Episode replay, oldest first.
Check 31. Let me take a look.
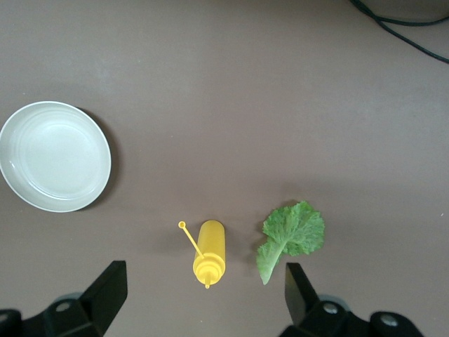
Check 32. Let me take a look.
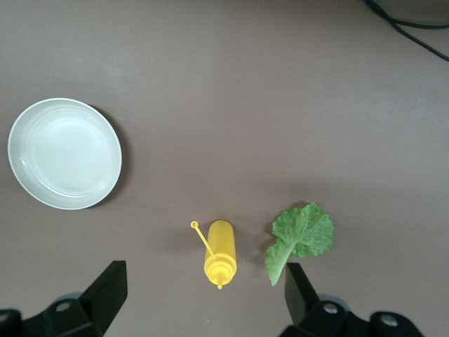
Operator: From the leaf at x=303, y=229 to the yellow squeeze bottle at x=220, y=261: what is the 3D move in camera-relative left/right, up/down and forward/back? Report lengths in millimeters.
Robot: left by 152 millimeters, down by 18 millimeters, back by 121 millimeters
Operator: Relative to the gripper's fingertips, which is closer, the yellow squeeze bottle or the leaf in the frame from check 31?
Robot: the yellow squeeze bottle
